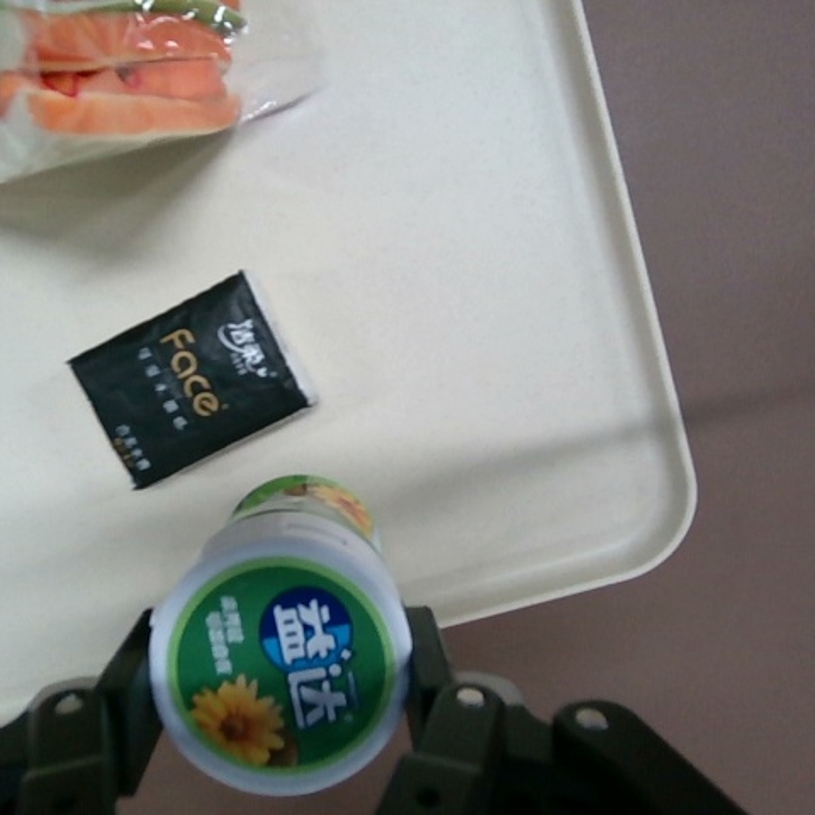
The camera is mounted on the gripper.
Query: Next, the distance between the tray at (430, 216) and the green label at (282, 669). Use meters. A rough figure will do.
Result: approx. 0.18 meters
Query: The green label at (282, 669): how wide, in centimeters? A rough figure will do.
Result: approx. 4 centimeters
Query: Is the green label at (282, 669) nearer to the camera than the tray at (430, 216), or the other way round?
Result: the green label
